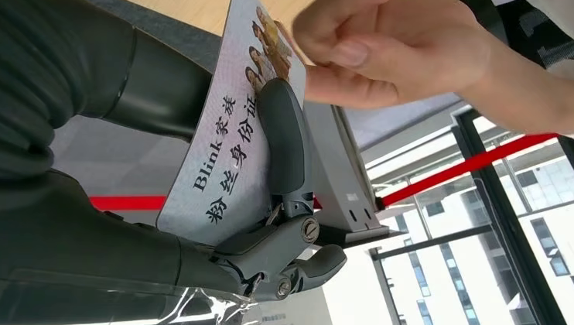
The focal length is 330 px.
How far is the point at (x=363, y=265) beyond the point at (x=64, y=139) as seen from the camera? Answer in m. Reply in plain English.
1.65 m farther.
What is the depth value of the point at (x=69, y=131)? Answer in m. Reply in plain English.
That's 1.92 m.
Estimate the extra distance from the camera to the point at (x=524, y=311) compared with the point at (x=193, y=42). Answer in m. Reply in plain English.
The point at (x=524, y=311) is 1.49 m farther back.
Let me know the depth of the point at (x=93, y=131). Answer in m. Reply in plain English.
Approximately 2.00 m.
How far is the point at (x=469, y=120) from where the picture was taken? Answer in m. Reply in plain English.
It's 3.19 m away.
